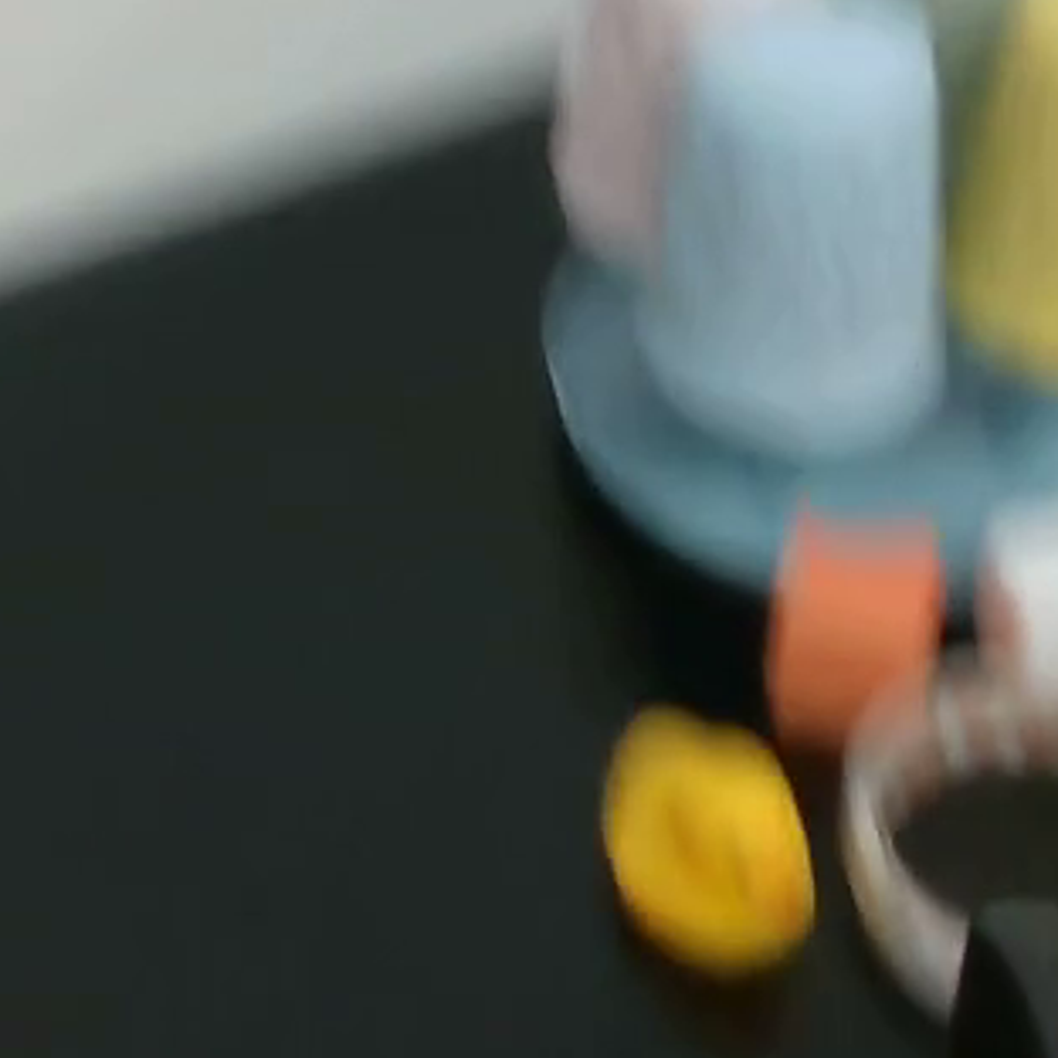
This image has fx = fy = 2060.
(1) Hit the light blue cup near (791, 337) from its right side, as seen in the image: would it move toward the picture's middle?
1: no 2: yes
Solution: 2: yes
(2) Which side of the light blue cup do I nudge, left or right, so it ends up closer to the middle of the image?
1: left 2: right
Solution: 2: right
